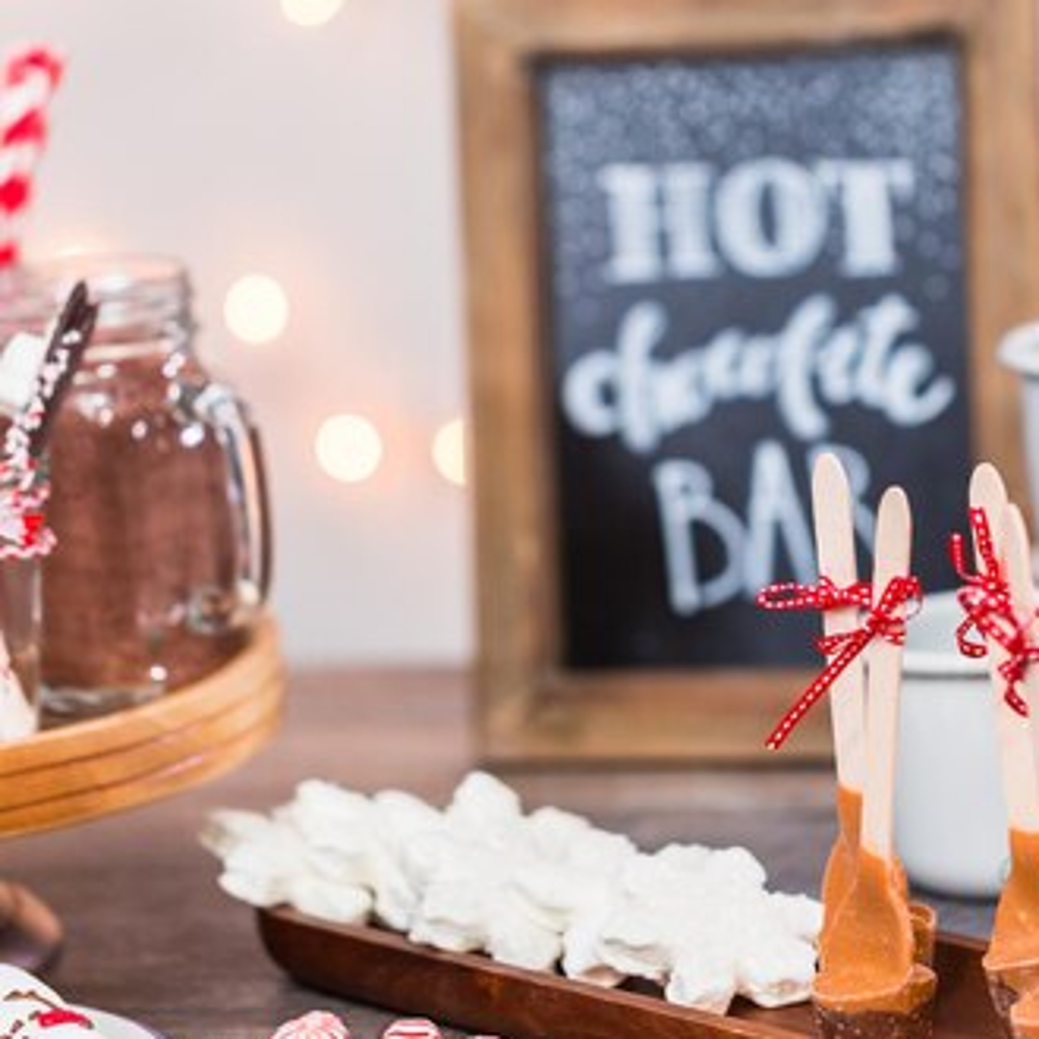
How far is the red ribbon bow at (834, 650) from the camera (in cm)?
134.6
